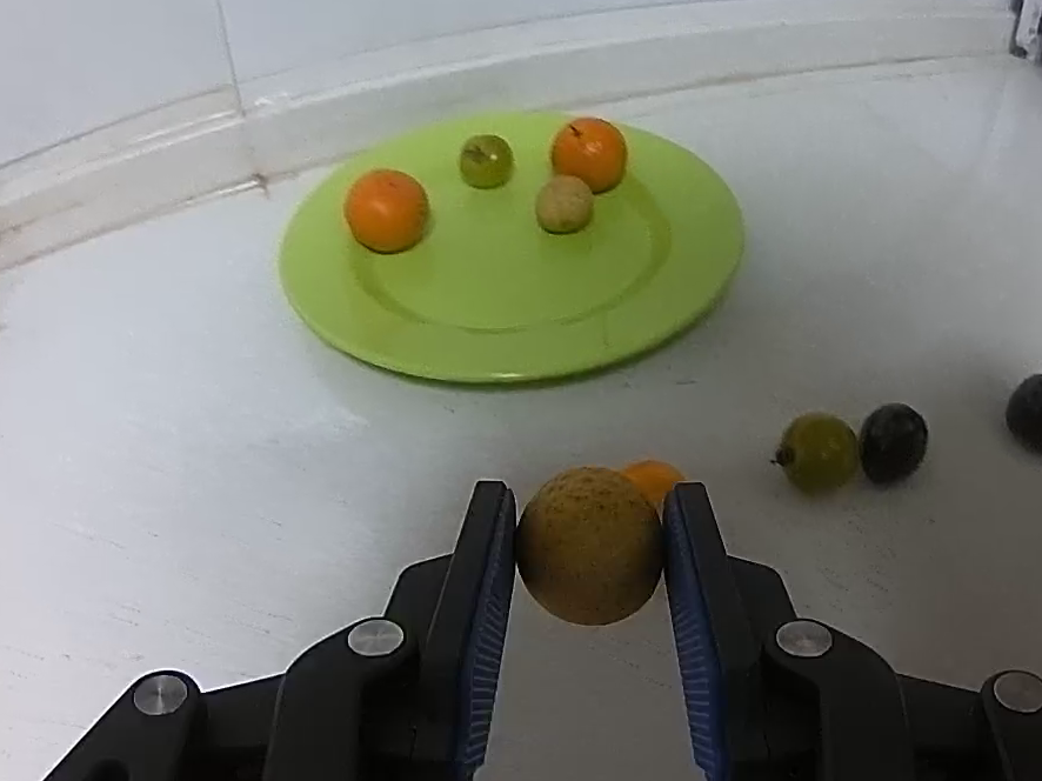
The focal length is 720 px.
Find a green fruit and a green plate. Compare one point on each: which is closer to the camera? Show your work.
Green fruit: pixel (821, 454), depth ≈ 22.6 cm
Green plate: pixel (550, 334), depth ≈ 28.6 cm
Comparison: 22.6 < 28.6
Closer to the camera: green fruit
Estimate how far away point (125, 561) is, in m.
0.21
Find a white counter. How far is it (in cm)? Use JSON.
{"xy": [245, 464], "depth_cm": 24.7}
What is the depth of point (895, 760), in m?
0.06
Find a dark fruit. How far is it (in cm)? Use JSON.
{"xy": [894, 442], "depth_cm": 23.0}
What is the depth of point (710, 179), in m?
0.36
